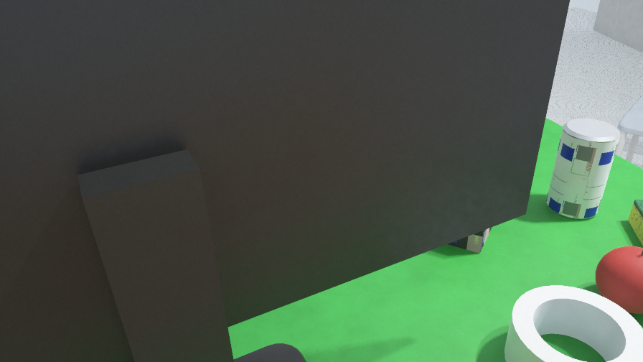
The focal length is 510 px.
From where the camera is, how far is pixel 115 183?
24.3 cm

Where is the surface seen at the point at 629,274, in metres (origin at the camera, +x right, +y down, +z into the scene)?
(0.307, 0.093, 0.504)

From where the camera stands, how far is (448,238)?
413 mm

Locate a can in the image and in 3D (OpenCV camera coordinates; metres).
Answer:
(582,167), at (0.329, -0.017, 0.639)

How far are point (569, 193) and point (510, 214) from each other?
0.278 m

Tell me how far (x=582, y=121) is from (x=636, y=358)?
1.093ft

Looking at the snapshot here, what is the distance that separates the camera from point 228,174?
29.2 cm

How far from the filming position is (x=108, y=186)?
0.240 m

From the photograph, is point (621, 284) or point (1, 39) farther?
point (621, 284)

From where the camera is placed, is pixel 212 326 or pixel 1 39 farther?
pixel 212 326

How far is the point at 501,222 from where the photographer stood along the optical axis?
43.6 centimetres

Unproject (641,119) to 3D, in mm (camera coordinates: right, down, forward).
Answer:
(1302, -249, 2056)

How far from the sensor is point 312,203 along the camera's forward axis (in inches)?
13.01

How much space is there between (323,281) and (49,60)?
22.6 cm

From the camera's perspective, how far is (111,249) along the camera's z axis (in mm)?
250

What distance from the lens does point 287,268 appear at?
0.346m

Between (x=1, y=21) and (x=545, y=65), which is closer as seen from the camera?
(x=1, y=21)

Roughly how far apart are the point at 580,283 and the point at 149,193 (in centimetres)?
51.2
